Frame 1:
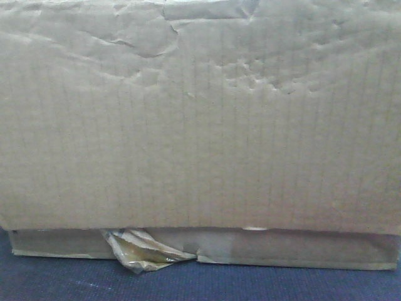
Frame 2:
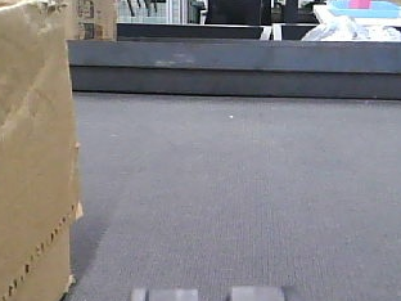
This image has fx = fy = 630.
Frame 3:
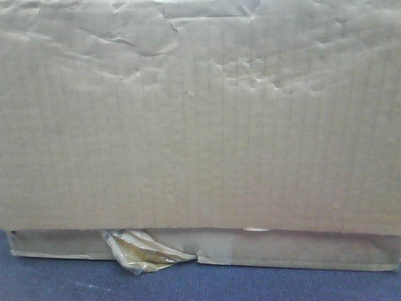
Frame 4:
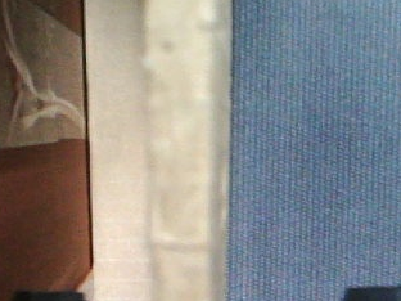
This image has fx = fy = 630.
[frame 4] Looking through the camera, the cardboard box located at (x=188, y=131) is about 6.5 centimetres away.
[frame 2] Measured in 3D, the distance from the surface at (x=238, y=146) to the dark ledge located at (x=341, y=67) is 31.9 centimetres.
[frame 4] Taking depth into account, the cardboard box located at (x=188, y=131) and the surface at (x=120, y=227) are 18.1 centimetres apart.
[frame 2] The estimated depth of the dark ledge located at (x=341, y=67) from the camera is 98.8 centimetres.
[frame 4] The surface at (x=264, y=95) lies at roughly 25.0 centimetres from the camera.
